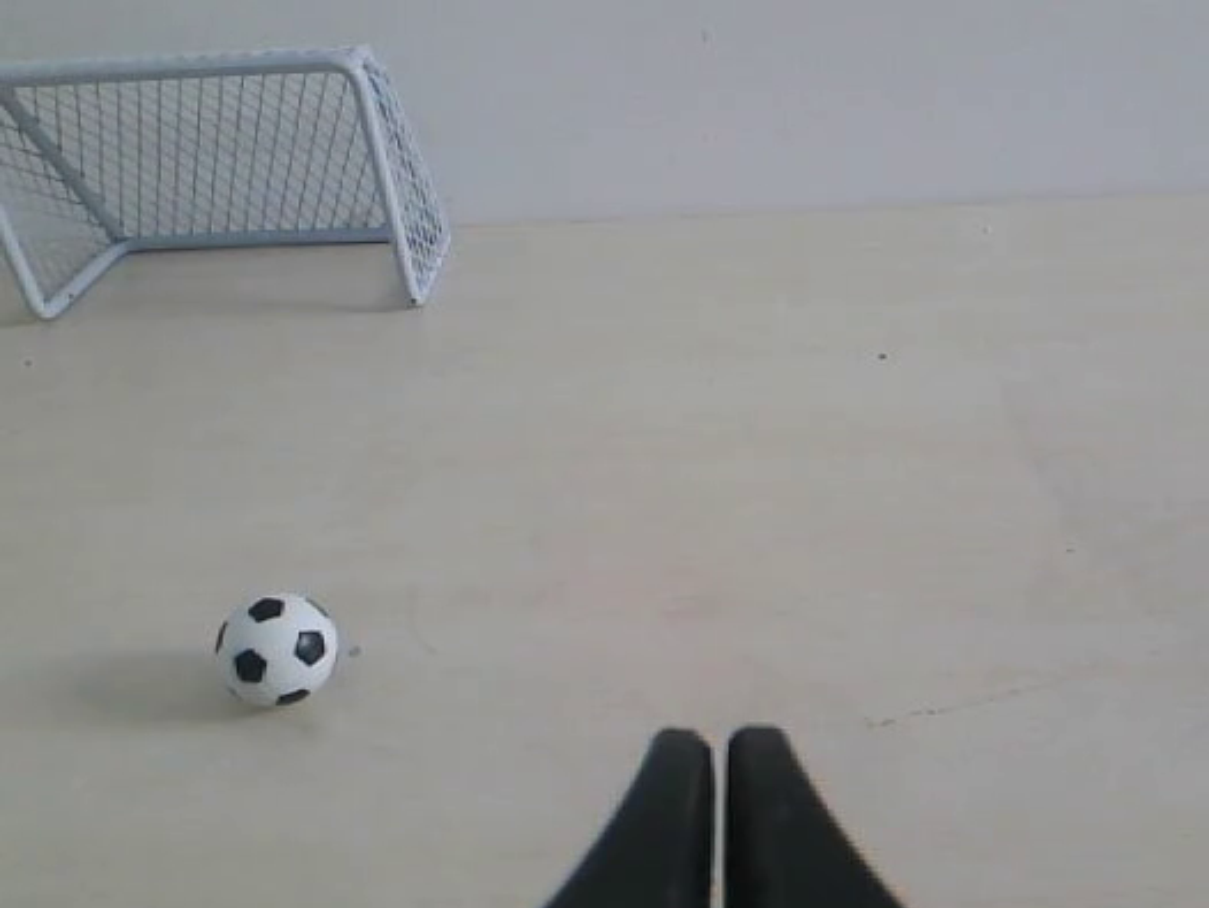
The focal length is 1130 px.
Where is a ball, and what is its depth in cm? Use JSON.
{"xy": [279, 651], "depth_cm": 34.3}
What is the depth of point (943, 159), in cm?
63.4
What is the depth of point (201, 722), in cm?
36.0
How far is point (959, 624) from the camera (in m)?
0.377
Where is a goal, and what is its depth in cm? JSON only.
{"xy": [219, 157], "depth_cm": 61.8}
